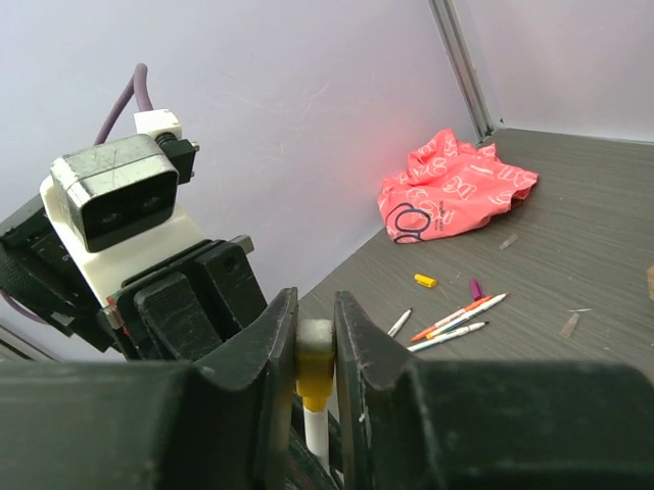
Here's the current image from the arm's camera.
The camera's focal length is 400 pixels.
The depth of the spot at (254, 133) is 0.75 m.
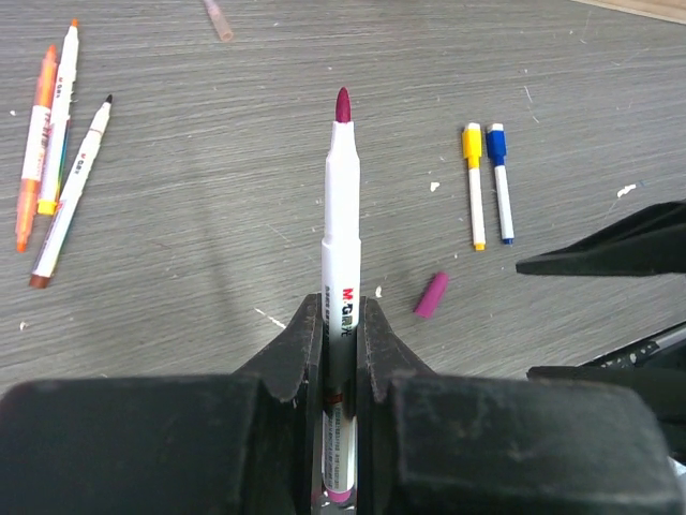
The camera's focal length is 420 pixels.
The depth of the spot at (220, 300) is 0.29 m.
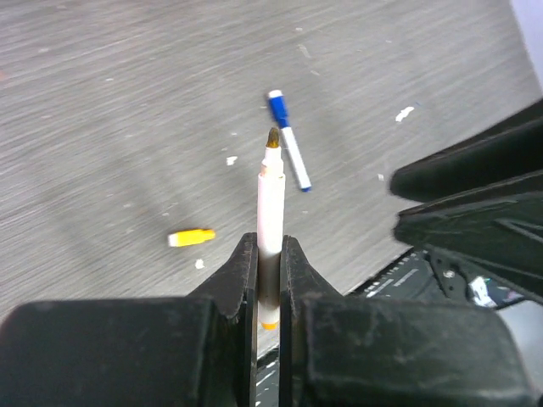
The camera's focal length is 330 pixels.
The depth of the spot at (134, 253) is 0.30 m.
